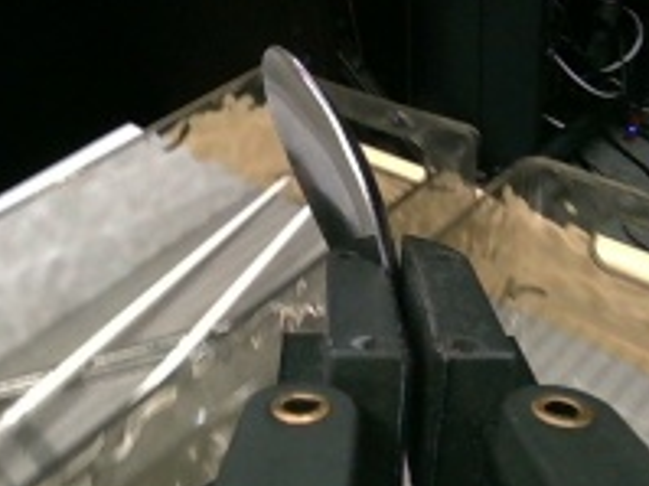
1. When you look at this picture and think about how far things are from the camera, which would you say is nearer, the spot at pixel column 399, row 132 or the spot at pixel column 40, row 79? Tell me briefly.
The spot at pixel column 399, row 132 is closer to the camera.
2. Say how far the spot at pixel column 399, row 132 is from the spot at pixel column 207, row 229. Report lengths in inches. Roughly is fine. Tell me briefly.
Roughly 5 inches.
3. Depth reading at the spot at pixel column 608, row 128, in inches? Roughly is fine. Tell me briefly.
The depth is 64 inches.
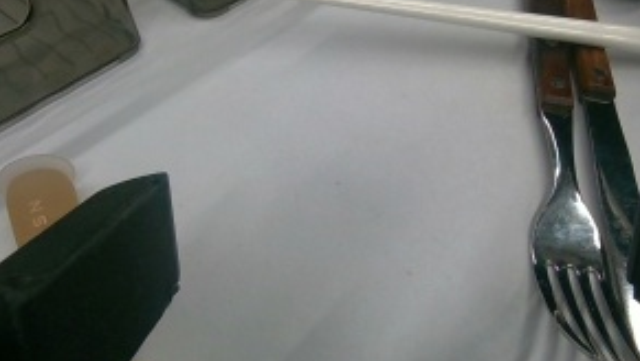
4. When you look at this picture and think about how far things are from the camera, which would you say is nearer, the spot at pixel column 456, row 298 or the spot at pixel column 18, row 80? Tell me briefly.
The spot at pixel column 456, row 298 is closer to the camera.
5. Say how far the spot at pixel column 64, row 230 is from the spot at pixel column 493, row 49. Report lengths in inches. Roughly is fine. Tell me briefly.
Roughly 8 inches.
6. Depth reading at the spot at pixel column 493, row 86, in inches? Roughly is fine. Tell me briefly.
The depth is 8 inches.
